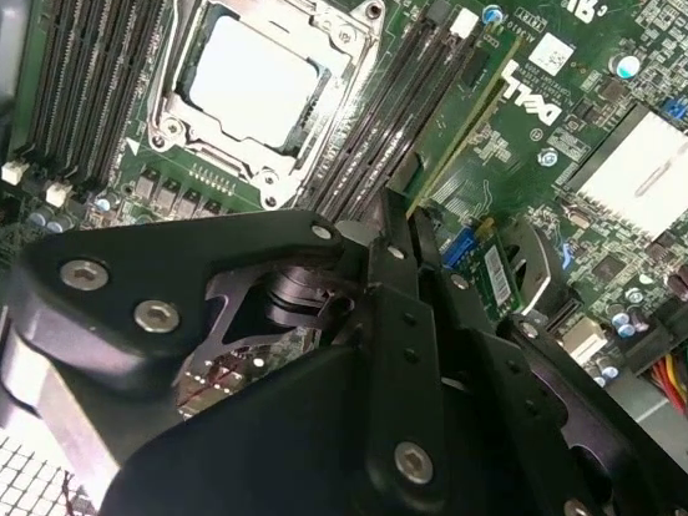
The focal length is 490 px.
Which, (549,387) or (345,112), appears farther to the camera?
(345,112)

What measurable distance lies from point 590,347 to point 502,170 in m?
0.10

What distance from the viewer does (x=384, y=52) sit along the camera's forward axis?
190mm

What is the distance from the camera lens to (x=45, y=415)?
0.242 feet

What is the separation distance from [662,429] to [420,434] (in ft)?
0.73

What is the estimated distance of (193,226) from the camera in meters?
0.09

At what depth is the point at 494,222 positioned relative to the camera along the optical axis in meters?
0.22

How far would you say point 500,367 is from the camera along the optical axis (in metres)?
0.09

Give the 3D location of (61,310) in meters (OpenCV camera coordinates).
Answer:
(-0.037, 0.007, 0.066)

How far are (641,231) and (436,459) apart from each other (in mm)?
189

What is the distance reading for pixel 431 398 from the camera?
7.6 centimetres

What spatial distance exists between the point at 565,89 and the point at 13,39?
0.736 ft

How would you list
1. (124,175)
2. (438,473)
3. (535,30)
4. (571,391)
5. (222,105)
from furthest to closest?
(124,175)
(222,105)
(535,30)
(571,391)
(438,473)

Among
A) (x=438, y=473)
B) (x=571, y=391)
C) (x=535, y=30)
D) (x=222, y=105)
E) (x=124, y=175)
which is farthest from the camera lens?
(x=124, y=175)

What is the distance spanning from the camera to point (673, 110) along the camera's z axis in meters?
0.18

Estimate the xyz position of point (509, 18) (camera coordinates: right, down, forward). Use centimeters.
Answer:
(6.2, -9.0, 17.9)

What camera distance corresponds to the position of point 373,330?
8.7 cm

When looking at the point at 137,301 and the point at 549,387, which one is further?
the point at 549,387

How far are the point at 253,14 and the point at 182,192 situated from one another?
0.09 meters

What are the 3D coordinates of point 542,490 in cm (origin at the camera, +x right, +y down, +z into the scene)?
(2.7, 3.2, 6.7)

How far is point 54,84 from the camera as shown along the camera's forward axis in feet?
0.69

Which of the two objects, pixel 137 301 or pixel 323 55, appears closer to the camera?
pixel 137 301

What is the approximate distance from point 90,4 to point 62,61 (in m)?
0.03
